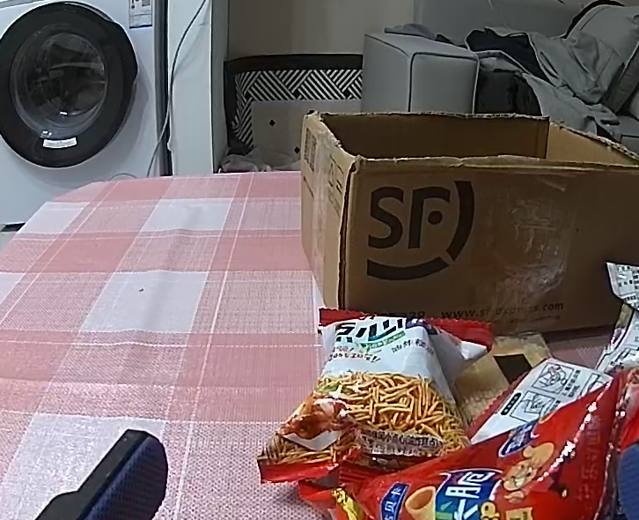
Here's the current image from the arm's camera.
is the point at [206, 386] nearer to camera compared to the point at [249, 4]
(Y/N)
Y.
is the point at [229, 498] nearer to camera compared to the worktop @ [98, 292]
(Y/N)
Y.
is the point at [265, 329] nearer to camera compared to the point at [569, 156]
(Y/N)
Y.
is the point at [283, 124] nearer to camera compared to the point at [199, 316]
(Y/N)
N.
distance the point at [229, 498] and the worktop @ [98, 292]
Measure in centimetres. Leave out the unit.
26.7
I'm wondering how far the point at [249, 4] is from the point at [265, 329]. Measure in centimetres. Leave out the unit.
228.4
